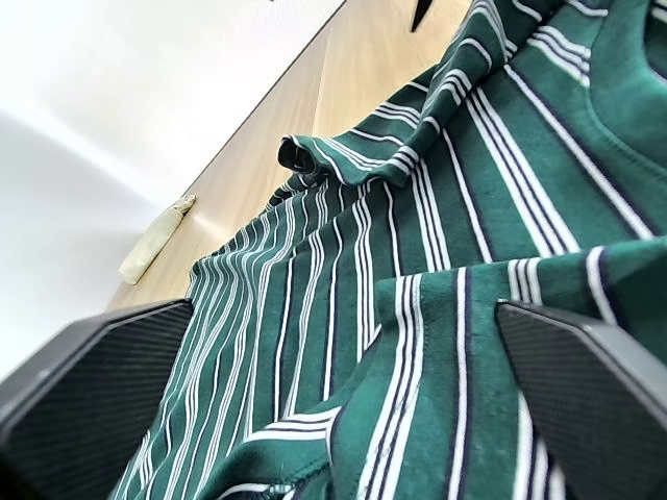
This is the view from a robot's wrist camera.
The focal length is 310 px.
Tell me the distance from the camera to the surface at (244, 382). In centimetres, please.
approximately 19.3 cm
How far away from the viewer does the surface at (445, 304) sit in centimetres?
approximately 11.0 cm
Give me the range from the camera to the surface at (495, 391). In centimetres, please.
approximately 9.3 cm
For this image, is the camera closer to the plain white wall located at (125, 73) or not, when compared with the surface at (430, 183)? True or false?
false
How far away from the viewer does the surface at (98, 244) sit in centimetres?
approximately 74.8 cm
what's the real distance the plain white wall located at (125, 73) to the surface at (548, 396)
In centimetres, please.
approximately 91.0 cm
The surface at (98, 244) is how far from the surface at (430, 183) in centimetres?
approximately 85.3 cm
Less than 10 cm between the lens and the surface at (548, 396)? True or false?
true
